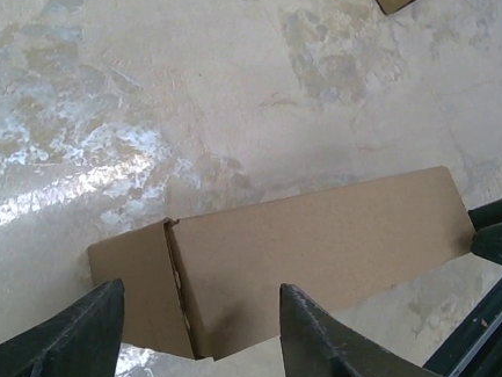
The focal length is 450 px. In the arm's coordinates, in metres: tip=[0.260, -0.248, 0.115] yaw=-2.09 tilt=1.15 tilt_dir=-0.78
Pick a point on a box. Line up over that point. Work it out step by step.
Box: pixel (203, 277)
Spot straight below the gripper: (192, 294)
Error right in the image ≈ 0.005 m
Error up in the image ≈ 0.006 m
Image right, in the arm's axes = (cos(yaw), sin(yaw)) = (cos(-2.09), sin(-2.09)) = (-0.496, -0.868)
Image up, in the arm's axes = (-sin(yaw), cos(yaw)) = (0.868, -0.496)
Move = error right × image right + error up × image up = 0.005 × (-0.496, -0.868) + 0.006 × (0.868, -0.496) = (0.003, -0.007) m
New position = tip + move = (0.260, -0.248) + (0.003, -0.007) = (0.263, -0.255) m
Length of the move = √(0.003² + (-0.007)²) = 0.008 m
Lined up already (within 0.02 m)? 0.008 < 0.02, so yes
